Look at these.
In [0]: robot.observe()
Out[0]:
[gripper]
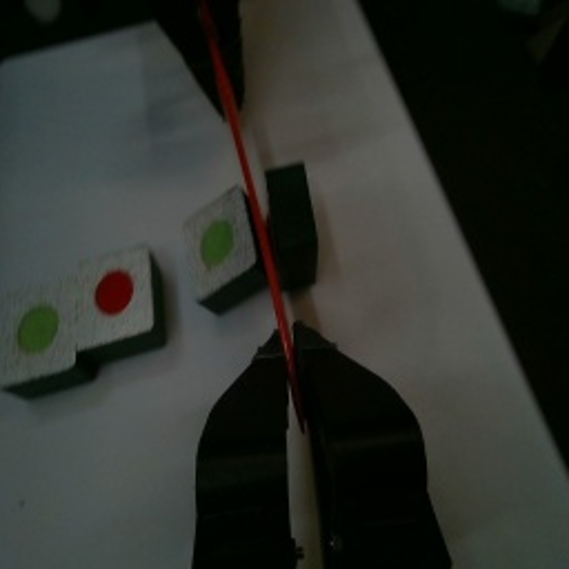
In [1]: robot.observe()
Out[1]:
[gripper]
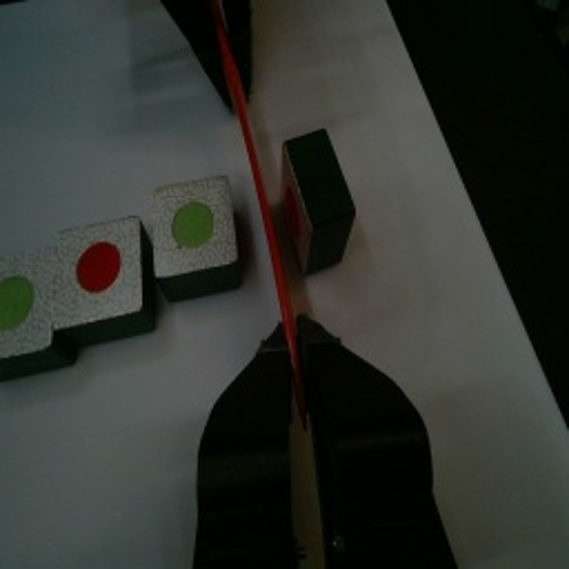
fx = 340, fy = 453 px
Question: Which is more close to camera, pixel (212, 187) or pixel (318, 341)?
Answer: pixel (318, 341)

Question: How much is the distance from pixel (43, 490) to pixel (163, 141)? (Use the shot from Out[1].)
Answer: 12.6 centimeters

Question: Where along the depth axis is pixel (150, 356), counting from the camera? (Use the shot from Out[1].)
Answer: 14.2 centimeters

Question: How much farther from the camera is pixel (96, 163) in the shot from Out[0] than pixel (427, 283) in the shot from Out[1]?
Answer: 7.1 centimeters

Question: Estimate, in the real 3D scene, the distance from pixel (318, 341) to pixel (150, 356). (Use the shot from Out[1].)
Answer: 7.4 centimeters

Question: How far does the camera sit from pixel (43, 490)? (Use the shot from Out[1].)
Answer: 12.9 centimeters

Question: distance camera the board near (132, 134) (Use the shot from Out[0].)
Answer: 23.2 centimeters

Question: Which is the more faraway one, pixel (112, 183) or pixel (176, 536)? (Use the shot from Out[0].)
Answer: pixel (112, 183)

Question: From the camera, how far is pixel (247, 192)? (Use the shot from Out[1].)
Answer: 16.7 centimeters

